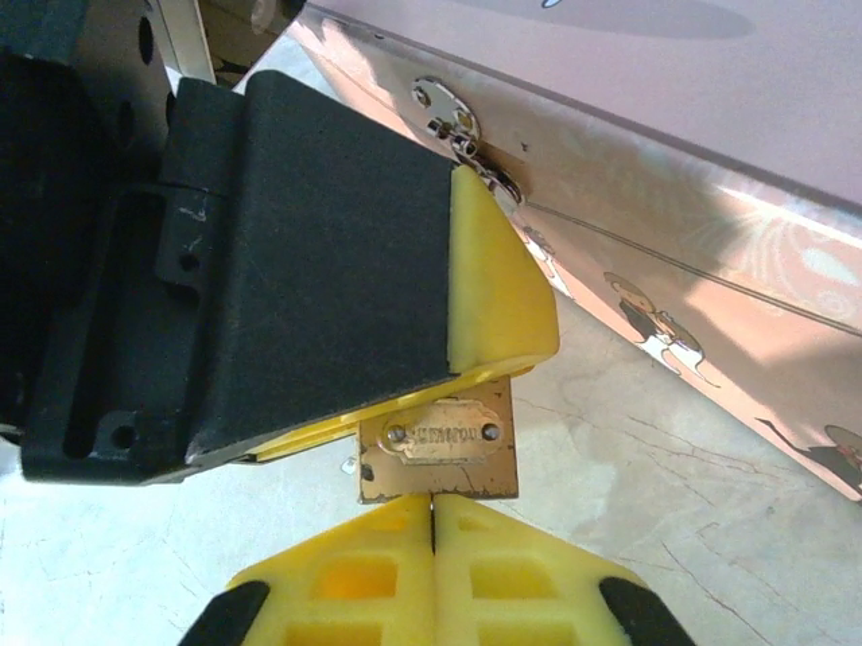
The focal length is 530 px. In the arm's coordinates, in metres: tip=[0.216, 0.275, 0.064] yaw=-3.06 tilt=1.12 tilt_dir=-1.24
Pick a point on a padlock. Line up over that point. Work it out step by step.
Padlock: at (438, 458)
Going straight down, the gripper lands at: (433, 524)
Error right in the image ≈ 0.005 m
Error up in the image ≈ 0.009 m
Image right, in the arm's axes = (cos(yaw), sin(yaw)) = (cos(-3.06), sin(-3.06)) = (-0.997, -0.082)
Image up, in the arm's axes = (-sin(yaw), cos(yaw)) = (0.082, -0.997)
Move = error right × image right + error up × image up = 0.005 × (-0.997, -0.082) + 0.009 × (0.082, -0.997) = (-0.004, -0.009) m
Goal = tip + move = (0.216, 0.275) + (-0.004, -0.009) = (0.212, 0.266) m
Length of the move = √((-0.004)² + (-0.009)²) = 0.010 m
Lined up to begin with (within 0.02 m)? 0.010 < 0.02, so yes
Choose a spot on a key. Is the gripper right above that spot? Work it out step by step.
Key: at (431, 502)
Going straight down, the gripper lands at: (433, 524)
Error right in the image ≈ 0.003 m
Error up in the image ≈ 0.002 m
Image right, in the arm's axes = (cos(yaw), sin(yaw)) = (cos(-3.06), sin(-3.06)) = (-0.997, -0.082)
Image up, in the arm's axes = (-sin(yaw), cos(yaw)) = (0.082, -0.997)
Move = error right × image right + error up × image up = 0.003 × (-0.997, -0.082) + 0.002 × (0.082, -0.997) = (-0.003, -0.002) m
Goal = tip + move = (0.216, 0.275) + (-0.003, -0.002) = (0.213, 0.273) m
Length of the move = √((-0.003)² + (-0.002)²) = 0.004 m
Lined up (within 0.02 m)? 0.004 < 0.02, so yes
